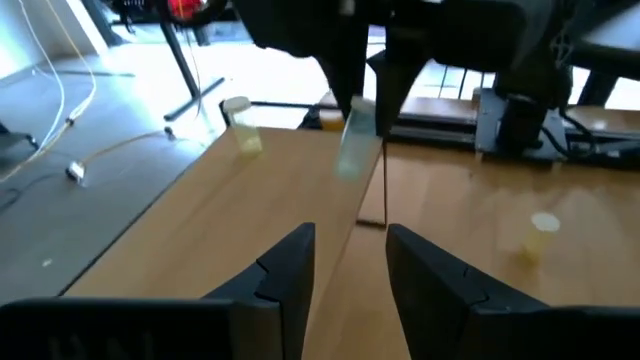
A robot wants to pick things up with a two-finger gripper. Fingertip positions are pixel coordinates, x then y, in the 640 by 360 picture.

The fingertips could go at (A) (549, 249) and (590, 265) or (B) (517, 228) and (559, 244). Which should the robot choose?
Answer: B

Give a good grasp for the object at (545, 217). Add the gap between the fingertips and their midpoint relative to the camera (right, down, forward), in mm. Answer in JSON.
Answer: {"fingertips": [[515, 229], [560, 248]], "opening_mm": 46, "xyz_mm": [241, 63, 361]}

